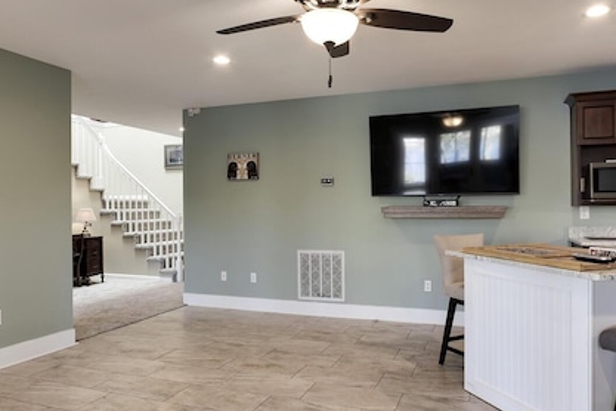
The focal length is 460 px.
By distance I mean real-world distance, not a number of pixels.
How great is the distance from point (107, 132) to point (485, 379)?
352 inches

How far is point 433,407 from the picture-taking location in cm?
280

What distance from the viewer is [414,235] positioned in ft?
15.8

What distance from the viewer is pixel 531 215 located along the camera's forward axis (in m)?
4.41

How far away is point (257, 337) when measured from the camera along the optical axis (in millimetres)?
4403

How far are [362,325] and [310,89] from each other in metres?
2.55

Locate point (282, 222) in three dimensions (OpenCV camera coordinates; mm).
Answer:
(-285, 200, 5409)

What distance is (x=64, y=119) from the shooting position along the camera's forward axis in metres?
4.28

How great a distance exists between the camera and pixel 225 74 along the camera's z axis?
4348 mm

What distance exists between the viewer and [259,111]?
5524 millimetres

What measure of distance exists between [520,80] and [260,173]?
119 inches

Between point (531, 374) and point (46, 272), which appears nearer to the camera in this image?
point (531, 374)

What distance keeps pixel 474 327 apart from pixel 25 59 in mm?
4103

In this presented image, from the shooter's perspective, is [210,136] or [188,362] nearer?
[188,362]

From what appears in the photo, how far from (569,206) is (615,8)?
2058 millimetres

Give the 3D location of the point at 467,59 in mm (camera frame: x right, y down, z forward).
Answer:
(1371, -1245, 3826)

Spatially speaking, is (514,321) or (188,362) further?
(188,362)

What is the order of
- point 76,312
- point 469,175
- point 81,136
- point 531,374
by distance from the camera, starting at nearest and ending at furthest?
point 531,374 → point 469,175 → point 76,312 → point 81,136

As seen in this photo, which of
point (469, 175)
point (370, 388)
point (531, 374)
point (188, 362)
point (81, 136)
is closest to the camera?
point (531, 374)

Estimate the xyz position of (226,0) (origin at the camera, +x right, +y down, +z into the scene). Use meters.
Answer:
(-0.48, -1.23, 2.75)

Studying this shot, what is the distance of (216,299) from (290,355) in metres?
2.13

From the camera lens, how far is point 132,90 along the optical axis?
4920 millimetres

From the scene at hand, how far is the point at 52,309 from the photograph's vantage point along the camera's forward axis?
164 inches
